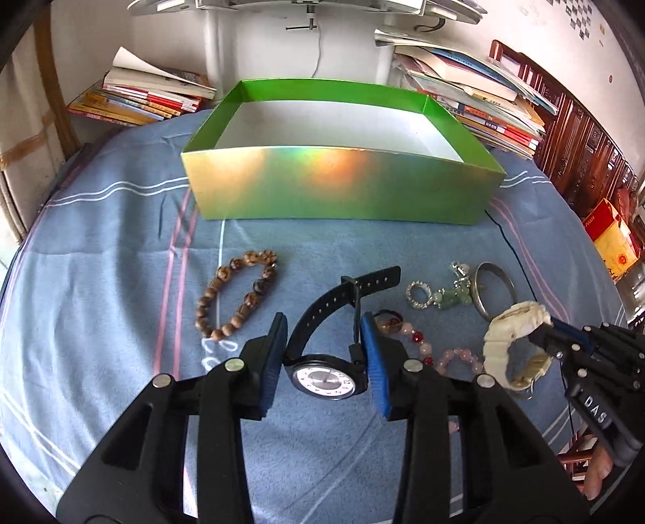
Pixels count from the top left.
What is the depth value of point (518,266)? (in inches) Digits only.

8.0

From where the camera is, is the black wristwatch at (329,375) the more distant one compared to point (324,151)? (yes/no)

No

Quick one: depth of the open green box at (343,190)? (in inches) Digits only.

7.4

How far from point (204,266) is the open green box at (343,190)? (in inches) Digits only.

4.9

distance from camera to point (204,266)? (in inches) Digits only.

7.1

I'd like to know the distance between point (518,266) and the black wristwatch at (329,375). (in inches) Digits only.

9.2

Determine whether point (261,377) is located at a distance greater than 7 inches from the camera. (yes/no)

No

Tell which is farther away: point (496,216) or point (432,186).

point (496,216)

